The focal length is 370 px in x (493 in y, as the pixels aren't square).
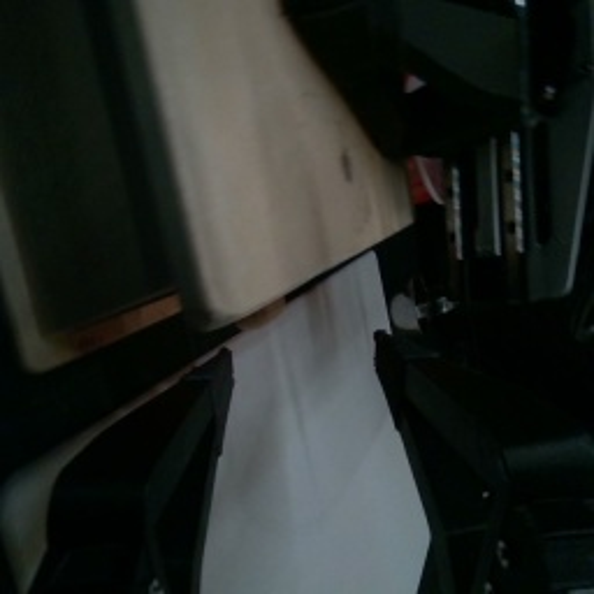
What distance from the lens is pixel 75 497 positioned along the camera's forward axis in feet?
0.205

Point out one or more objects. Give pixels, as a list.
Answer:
- white sheet (316, 442)
